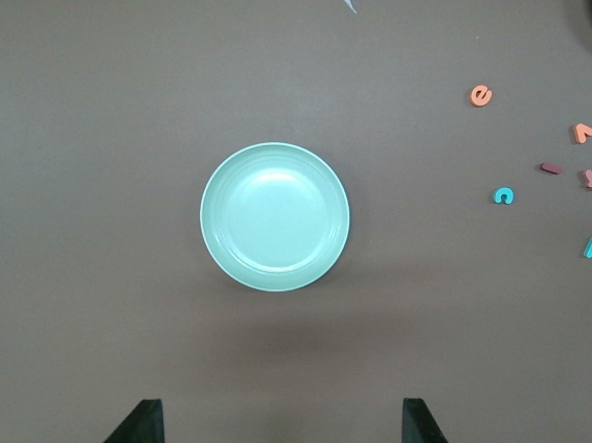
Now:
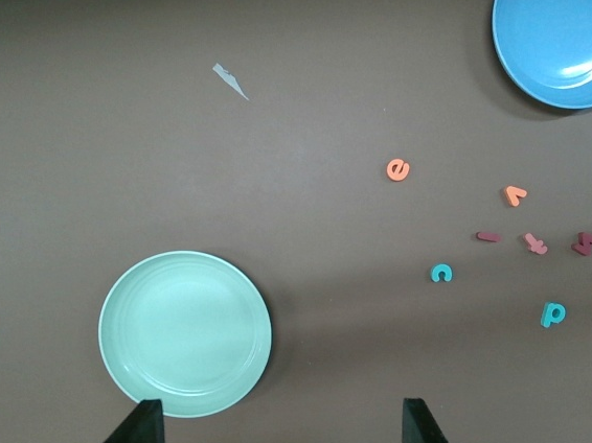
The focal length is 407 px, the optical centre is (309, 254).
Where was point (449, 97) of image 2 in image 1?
[539, 32]
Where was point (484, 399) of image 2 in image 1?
[522, 314]
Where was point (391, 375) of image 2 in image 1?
[444, 281]
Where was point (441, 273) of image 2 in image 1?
[504, 195]
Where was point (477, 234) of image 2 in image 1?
[542, 165]
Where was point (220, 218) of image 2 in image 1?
[315, 120]
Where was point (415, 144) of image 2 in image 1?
[500, 74]
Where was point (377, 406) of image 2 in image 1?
[427, 307]
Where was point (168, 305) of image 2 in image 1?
[260, 192]
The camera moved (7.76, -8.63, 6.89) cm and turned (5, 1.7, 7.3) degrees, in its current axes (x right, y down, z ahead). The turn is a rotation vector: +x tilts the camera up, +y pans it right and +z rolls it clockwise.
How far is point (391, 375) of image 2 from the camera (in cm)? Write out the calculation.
Match in image 1: (444, 281)
Lens distortion: small
Without the rotation = (444, 281) rotated by (-5, -1.7, -7.3) degrees = (436, 300)
Parallax in y = 300 - 375 = -75 px
Pixels from centre = 300 - 254 = 46 px
Depth = (focal length * move down - pixels from centre * move ahead) / parallax = (407 * (-8.63) - 46 * 6.89) / (-75) = (-3512.41 - 316.94) / (-75) = -3829.35 / (-75) = 51.1 cm
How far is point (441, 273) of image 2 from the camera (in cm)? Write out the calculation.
Match in image 1: (504, 195)
Lens distortion: small
Without the rotation = (504, 195) rotated by (-5, -1.7, -7.3) degrees = (481, 208)
Parallax in y = 208 - 273 = -65 px
Pixels from centre = 208 - 254 = -46 px
Depth = (focal length * move down - pixels from centre * move ahead) / parallax = (407 * (-8.63) - (-46) * 6.89) / (-65) = (-3512.41 - (-316.94)) / (-65) = -3195.47 / (-65) = 49.2 cm
